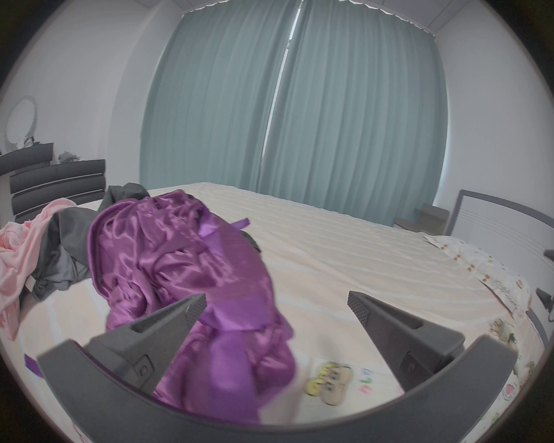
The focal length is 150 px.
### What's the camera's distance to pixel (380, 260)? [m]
I'd estimate 0.360 metres.

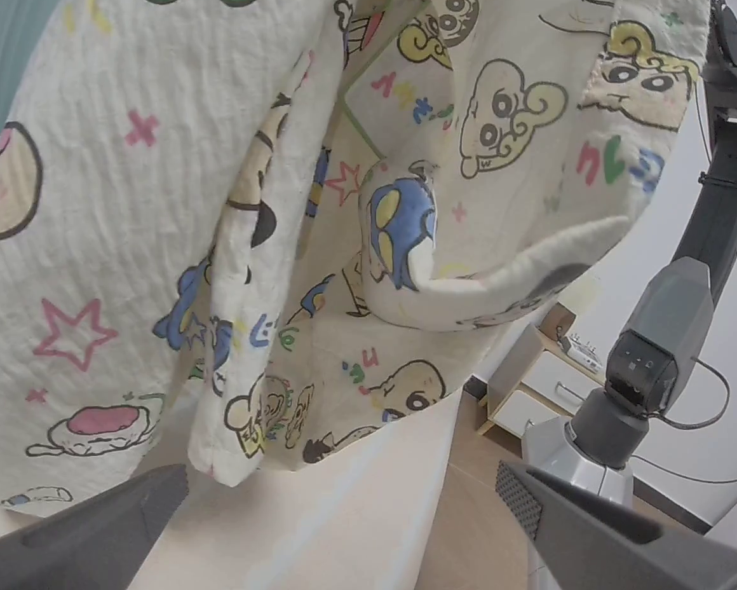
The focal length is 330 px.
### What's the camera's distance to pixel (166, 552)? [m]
I'd estimate 0.150 metres.

